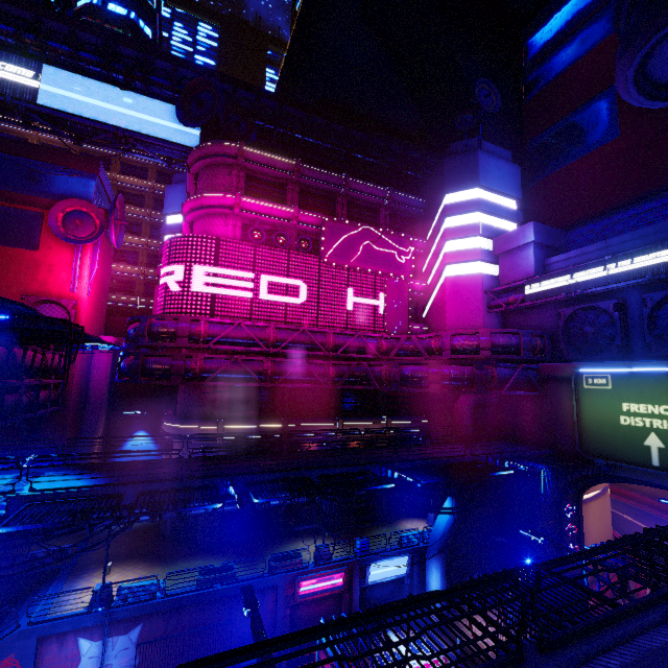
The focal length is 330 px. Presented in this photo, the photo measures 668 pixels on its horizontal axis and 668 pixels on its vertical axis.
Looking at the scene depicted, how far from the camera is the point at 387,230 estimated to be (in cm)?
3416

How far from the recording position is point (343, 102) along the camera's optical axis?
203 ft

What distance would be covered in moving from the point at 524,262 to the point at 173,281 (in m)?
29.1

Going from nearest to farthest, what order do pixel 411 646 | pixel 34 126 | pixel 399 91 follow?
pixel 411 646 → pixel 34 126 → pixel 399 91

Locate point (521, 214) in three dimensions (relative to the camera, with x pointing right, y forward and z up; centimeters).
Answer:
(1951, 3478, 1245)

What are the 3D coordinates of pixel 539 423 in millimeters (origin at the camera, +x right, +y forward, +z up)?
(15217, 24781, -6621)

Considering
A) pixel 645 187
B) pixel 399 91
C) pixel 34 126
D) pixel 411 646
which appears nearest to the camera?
pixel 411 646

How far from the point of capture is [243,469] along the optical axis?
643 inches

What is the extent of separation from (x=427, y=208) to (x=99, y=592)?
40.4 metres

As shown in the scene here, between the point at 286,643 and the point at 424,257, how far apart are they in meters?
36.1

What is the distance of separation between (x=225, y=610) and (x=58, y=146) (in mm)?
62456

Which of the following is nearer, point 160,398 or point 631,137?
point 631,137

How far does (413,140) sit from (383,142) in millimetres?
33914

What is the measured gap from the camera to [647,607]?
20.9 ft

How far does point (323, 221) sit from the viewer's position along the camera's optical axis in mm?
30109

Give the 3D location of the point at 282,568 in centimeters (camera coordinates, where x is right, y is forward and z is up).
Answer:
(-337, 2181, -1530)

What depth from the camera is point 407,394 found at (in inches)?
1351

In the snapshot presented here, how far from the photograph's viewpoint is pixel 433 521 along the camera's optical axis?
97.9 ft

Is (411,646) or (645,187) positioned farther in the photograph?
(645,187)

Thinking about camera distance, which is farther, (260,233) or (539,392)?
(260,233)

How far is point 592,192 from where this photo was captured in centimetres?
3111

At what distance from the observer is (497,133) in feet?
136

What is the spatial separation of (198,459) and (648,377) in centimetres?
2497
